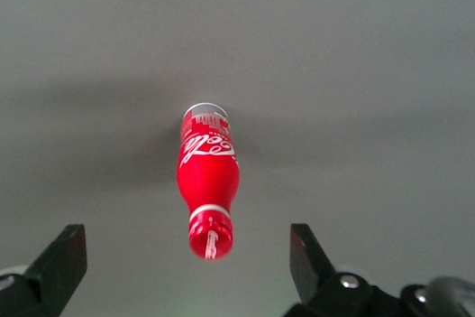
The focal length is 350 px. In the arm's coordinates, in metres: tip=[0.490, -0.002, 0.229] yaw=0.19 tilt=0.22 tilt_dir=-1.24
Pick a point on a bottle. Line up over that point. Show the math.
Bottle: at (206, 172)
Spot straight below the gripper: (190, 88)
Error right in the picture ≈ 0.013 m
Error up in the picture ≈ -0.019 m
Picture right, in the arm's axes = (cos(yaw), sin(yaw)) = (cos(0.19), sin(0.19)) = (0.982, 0.189)
Picture up, in the arm's axes = (-sin(yaw), cos(yaw)) = (-0.189, 0.982)
Move = error right × picture right + error up × picture up = 0.013 × (0.982, 0.189) + (-0.019) × (-0.189, 0.982) = (0.016, -0.016) m
New position = tip + move = (0.490, -0.002) + (0.016, -0.016) = (0.506, -0.018) m
Length of the move = √(0.016² + (-0.016)²) = 0.023 m
Lined up to begin with (within 0.02 m)? 0.023 ≥ 0.02, so no
